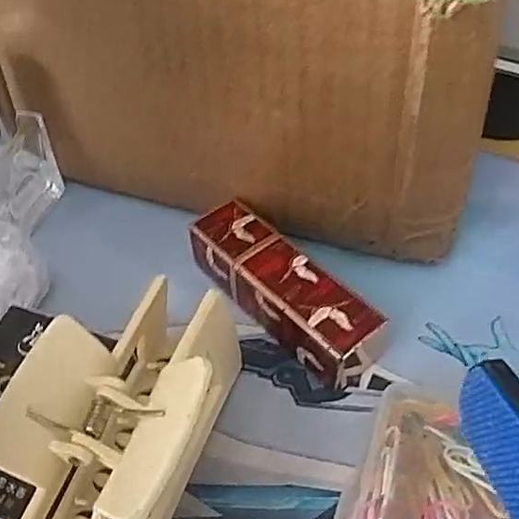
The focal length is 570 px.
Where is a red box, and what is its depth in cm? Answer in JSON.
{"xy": [321, 320], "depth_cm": 16.6}
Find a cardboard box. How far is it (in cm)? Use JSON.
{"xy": [192, 43], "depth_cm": 16.8}
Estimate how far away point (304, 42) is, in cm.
15.2
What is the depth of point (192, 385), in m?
0.118
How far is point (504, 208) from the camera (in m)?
0.223
